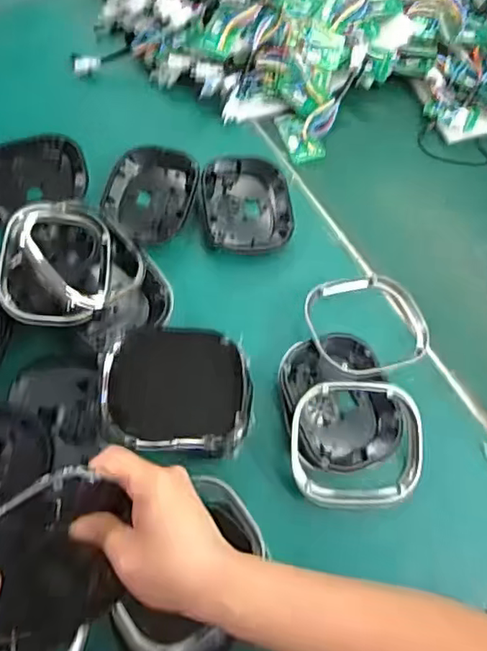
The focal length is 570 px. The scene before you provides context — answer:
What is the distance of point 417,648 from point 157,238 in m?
0.482

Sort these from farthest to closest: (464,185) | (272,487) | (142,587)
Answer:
1. (464,185)
2. (272,487)
3. (142,587)

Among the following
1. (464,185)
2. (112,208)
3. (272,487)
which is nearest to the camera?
(272,487)

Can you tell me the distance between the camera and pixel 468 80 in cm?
79.8

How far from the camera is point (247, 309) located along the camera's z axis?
0.711 metres

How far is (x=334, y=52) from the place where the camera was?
0.765 meters

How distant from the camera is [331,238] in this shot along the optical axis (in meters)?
0.740

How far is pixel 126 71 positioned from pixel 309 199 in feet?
1.132

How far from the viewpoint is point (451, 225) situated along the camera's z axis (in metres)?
0.855

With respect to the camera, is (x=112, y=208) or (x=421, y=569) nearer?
(x=421, y=569)

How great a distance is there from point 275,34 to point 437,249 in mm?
411

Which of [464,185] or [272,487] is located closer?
[272,487]

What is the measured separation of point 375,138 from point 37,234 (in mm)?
527

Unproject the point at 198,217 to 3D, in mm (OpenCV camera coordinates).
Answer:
(-58, -141, 721)

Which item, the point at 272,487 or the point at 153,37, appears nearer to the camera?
the point at 272,487

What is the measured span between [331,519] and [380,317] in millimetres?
229

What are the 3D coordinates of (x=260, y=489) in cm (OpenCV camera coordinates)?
(1.8, 16.3, 64.1)

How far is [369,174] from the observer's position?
0.889 metres

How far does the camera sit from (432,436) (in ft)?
2.189

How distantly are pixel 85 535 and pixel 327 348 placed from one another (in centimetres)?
34.7

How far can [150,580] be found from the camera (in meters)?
0.403

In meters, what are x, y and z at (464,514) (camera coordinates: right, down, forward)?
(0.236, 0.193, 0.661)

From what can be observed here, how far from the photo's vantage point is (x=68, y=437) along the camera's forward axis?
2.064 ft
